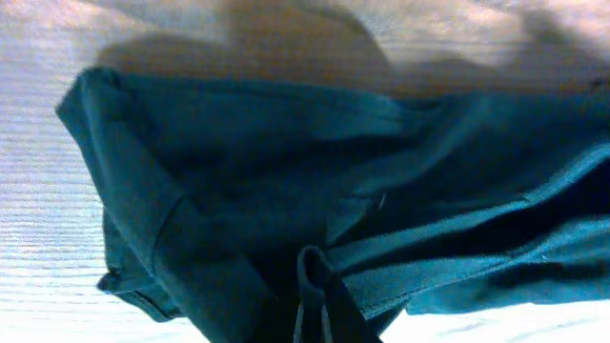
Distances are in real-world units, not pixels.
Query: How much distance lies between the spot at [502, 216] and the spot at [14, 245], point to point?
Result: Estimated: 0.266 m.
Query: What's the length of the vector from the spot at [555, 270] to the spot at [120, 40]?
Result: Somewhere around 0.272 m.
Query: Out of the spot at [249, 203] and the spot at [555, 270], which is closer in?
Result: The nearer one is the spot at [249, 203].
